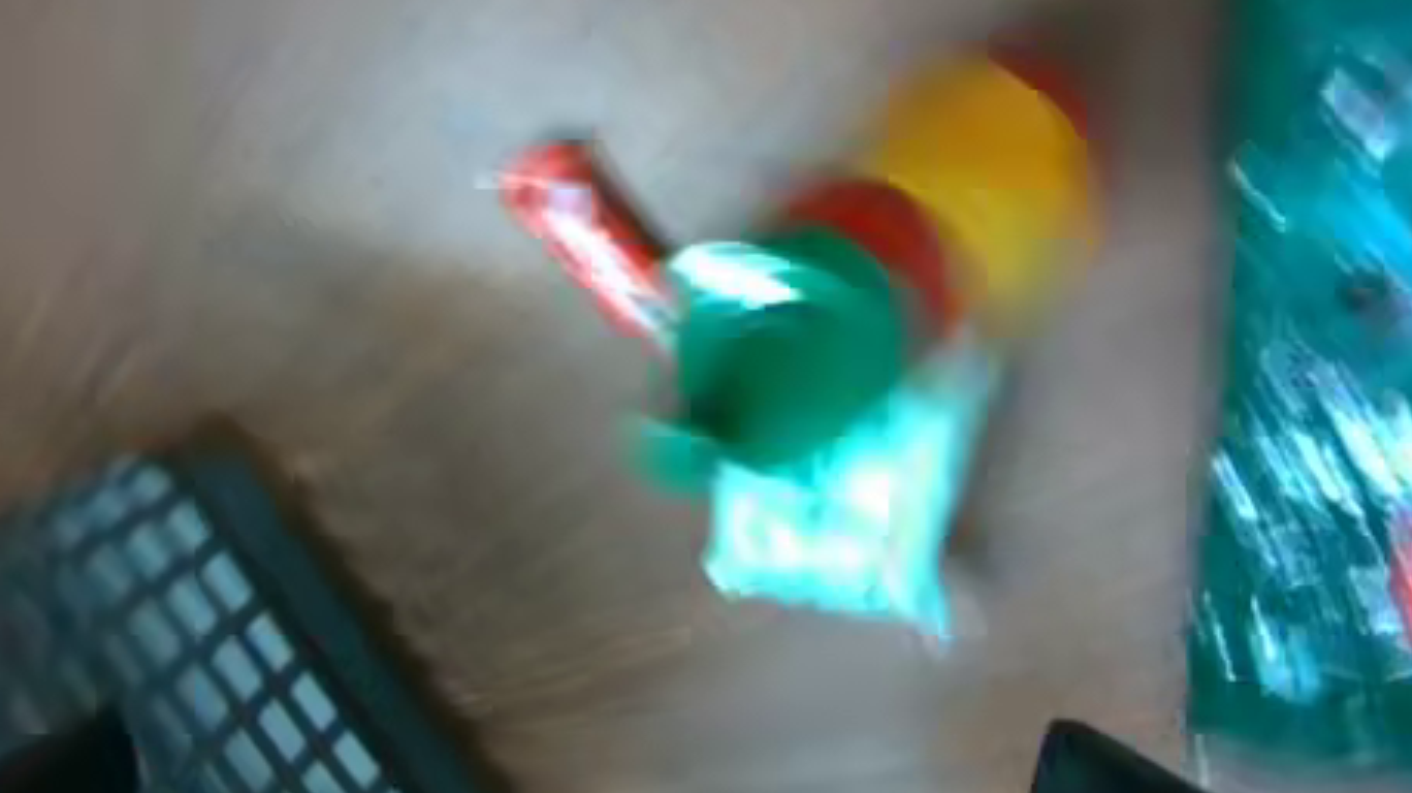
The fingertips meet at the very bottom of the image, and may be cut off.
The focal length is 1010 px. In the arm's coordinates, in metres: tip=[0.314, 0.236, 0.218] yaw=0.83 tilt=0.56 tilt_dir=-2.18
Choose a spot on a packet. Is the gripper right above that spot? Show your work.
Packet: at (840, 506)
Spot straight below the gripper: (959, 283)
Gap right in the picture ≈ -0.031 m
Gap up in the picture ≈ -0.095 m
Picture right, in the arm's axes = (cos(yaw), sin(yaw)) = (cos(0.83), sin(0.83)) = (0.675, 0.738)
Picture up, in the arm's axes = (-sin(yaw), cos(yaw)) = (-0.738, 0.675)
Move = gap right · picture right + gap up · picture up = -0.031 · (0.675, 0.738) + (-0.095) · (-0.738, 0.675) = (0.049, -0.087) m
Goal = tip + move = (0.314, 0.236) + (0.049, -0.087) = (0.363, 0.149) m
Distance to move = √(0.049² + (-0.087)²) = 0.100 m
Lined up (within 0.02 m)? 0.100 ≥ 0.02, so no
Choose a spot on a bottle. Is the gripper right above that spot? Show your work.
Bottle: at (794, 342)
Spot straight below the gripper: (959, 283)
Gap right in the picture ≈ -0.022 m
Gap up in the picture ≈ -0.005 m
Picture right, in the arm's axes = (cos(yaw), sin(yaw)) = (cos(0.83), sin(0.83)) = (0.675, 0.738)
Picture up, in the arm's axes = (-sin(yaw), cos(yaw)) = (-0.738, 0.675)
Move = gap right · picture right + gap up · picture up = -0.022 · (0.675, 0.738) + (-0.005) · (-0.738, 0.675) = (-0.011, -0.020) m
Goal = tip + move = (0.314, 0.236) + (-0.011, -0.020) = (0.303, 0.216) m
Distance to move = √((-0.011)² + (-0.020)²) = 0.023 m
Lined up (within 0.02 m)? 0.023 ≥ 0.02, so no
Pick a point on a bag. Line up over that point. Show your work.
Bag: at (1398, 401)
Spot straight below the gripper: (959, 283)
Gap right in the picture ≈ 0.088 m
Gap up in the picture ≈ -0.034 m
Picture right, in the arm's axes = (cos(yaw), sin(yaw)) = (cos(0.83), sin(0.83)) = (0.675, 0.738)
Picture up, in the arm's axes = (-sin(yaw), cos(yaw)) = (-0.738, 0.675)
Move = gap right · picture right + gap up · picture up = 0.088 · (0.675, 0.738) + (-0.034) · (-0.738, 0.675) = (0.084, 0.042) m
Goal = tip + move = (0.314, 0.236) + (0.084, 0.042) = (0.398, 0.278) m
Distance to move = √(0.084² + 0.042²) = 0.094 m
Lined up already (within 0.02 m)? 0.094 ≥ 0.02, so no
